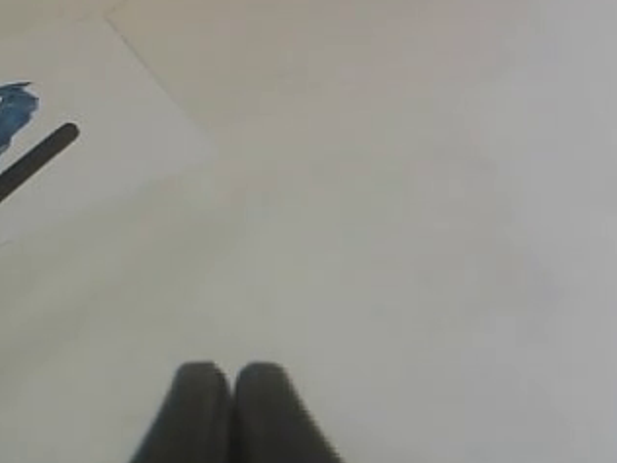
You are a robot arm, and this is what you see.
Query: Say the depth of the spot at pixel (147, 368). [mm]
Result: 351 mm
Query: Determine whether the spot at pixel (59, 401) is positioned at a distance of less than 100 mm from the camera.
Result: no
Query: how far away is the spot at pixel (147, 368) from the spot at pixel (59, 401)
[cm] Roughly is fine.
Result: 3 cm
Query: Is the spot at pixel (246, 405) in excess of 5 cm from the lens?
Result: yes
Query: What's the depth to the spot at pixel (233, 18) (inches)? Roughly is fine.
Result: 22 in
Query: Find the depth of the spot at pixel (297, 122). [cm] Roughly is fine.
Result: 46 cm
